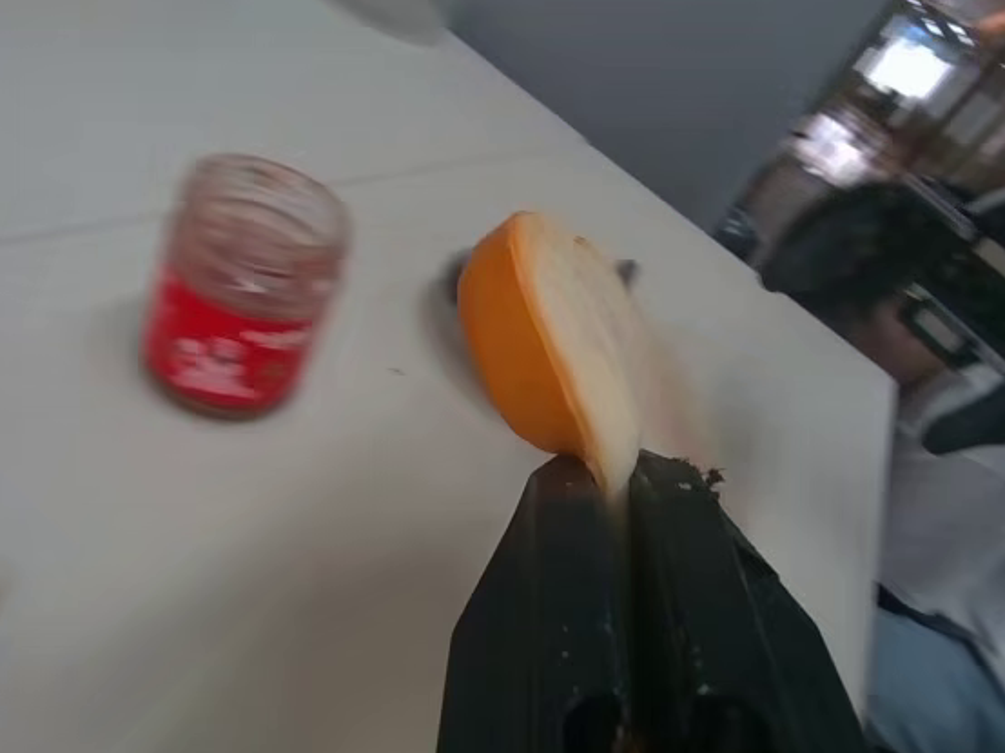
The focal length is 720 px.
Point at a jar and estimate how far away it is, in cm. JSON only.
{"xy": [256, 240], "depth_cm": 22.8}
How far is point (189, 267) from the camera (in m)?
0.24
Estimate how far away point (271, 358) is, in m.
0.25
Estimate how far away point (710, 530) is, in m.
0.07
